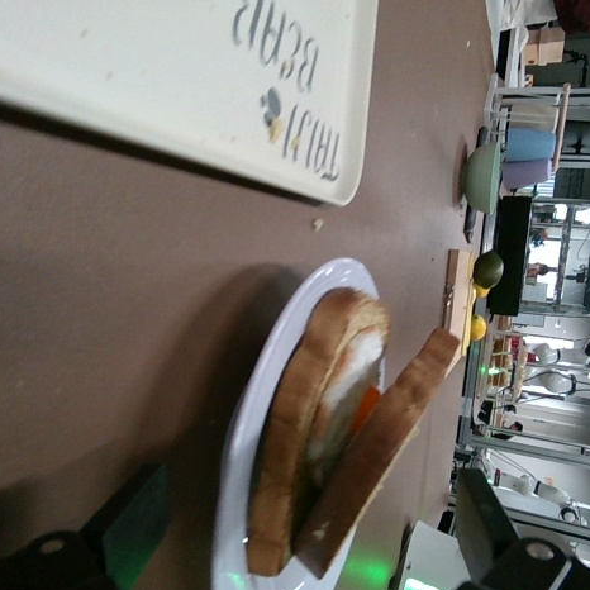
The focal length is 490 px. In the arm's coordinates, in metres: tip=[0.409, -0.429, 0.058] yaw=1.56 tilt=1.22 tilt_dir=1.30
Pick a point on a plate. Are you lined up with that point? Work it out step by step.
Plate: pixel (234, 588)
Where the gripper would land if lowered straight down: (230, 474)
Error right in the image ≈ 0.000 m
Error up in the image ≈ -0.056 m
Image right, in the arm's axes = (cos(yaw), sin(yaw)) = (cos(1.56), sin(1.56)) = (0.011, 1.000)
Image up, in the arm's axes = (-sin(yaw), cos(yaw)) = (-1.000, 0.011)
Move = error right * image right + error up * image up = 0.000 * (0.011, 1.000) + (-0.056) * (-1.000, 0.011) = (0.056, -0.001) m
Goal = tip + move = (0.409, -0.429) + (0.056, -0.001) = (0.465, -0.430) m
Length of the move = sqrt(0.056^2 + (-0.001)^2) = 0.056 m
Lined up (within 0.02 m)? 0.056 >= 0.02, so no
